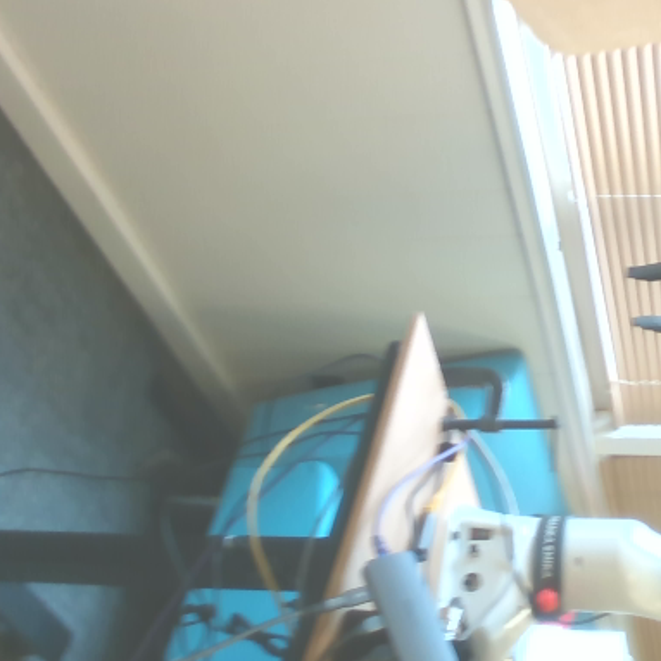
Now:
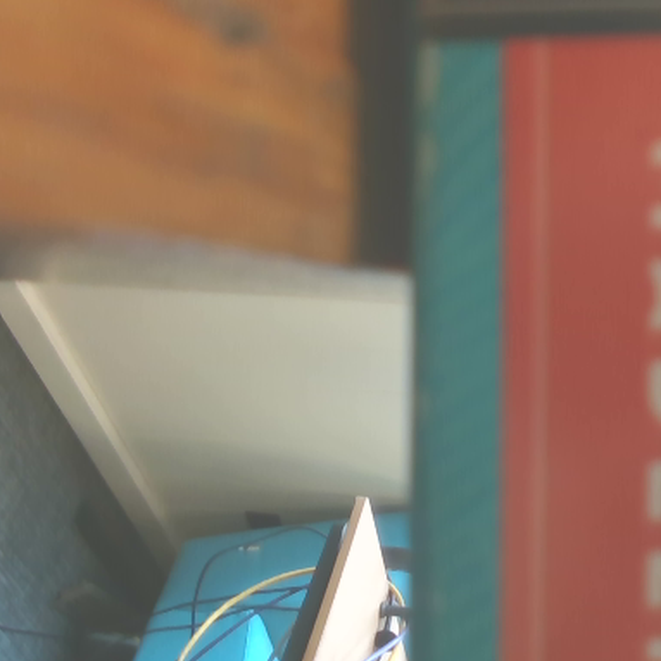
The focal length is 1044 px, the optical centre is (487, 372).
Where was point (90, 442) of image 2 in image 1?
[155, 315]
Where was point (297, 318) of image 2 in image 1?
[339, 171]
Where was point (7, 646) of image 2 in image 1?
[98, 508]
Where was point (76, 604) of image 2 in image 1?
[158, 470]
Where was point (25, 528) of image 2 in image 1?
[102, 398]
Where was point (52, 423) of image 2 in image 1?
[117, 298]
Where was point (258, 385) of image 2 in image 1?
[308, 245]
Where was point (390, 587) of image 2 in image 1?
[450, 404]
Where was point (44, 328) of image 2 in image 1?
[98, 202]
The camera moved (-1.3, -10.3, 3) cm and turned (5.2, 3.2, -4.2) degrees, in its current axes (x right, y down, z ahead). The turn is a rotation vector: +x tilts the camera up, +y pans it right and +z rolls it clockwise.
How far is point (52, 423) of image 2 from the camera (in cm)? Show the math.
In image 1: (117, 298)
Lens distortion: small
With the camera's turn undone = (117, 298) rotated by (-5.2, -3.2, 4.2) degrees = (55, 363)
Parallax in y = 363 - 423 = -60 px
Pixels from centre = 363 - 372 = -9 px
Depth = (focal length * move down - pixels from centre * move ahead) / parallax = (1044 * (-10.3) - (-9) * 3) / (-60) = (-10753.2 - (-27)) / (-60) = -10726.2 / (-60) = 178.8 cm
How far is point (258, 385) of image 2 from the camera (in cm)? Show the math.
In image 1: (308, 245)
Lens distortion: small
With the camera's turn undone = (308, 245) rotated by (-5.2, -3.2, 4.2) degrees = (255, 325)
Parallax in y = 325 - 385 = -60 px
Pixels from centre = 325 - 372 = -47 px
Depth = (focal length * move down - pixels from centre * move ahead) / parallax = (1044 * (-10.3) - (-47) * 3) / (-60) = (-10753.2 - (-141)) / (-60) = -10612.2 / (-60) = 176.9 cm
